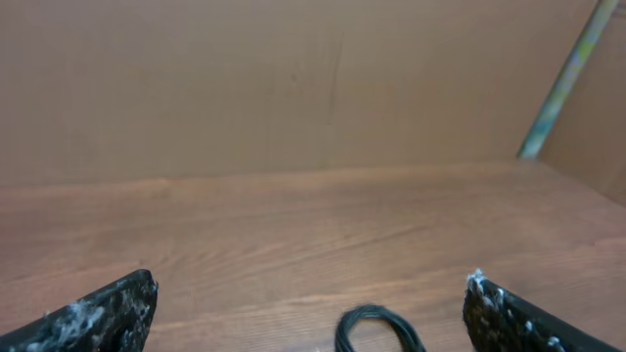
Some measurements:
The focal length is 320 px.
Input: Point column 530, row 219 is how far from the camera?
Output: ~28.7 in
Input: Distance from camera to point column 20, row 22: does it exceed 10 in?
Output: yes
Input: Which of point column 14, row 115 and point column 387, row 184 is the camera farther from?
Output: point column 387, row 184
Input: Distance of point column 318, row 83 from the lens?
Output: ~28.0 in
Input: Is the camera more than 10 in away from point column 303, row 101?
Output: yes
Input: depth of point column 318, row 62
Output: ~27.1 in
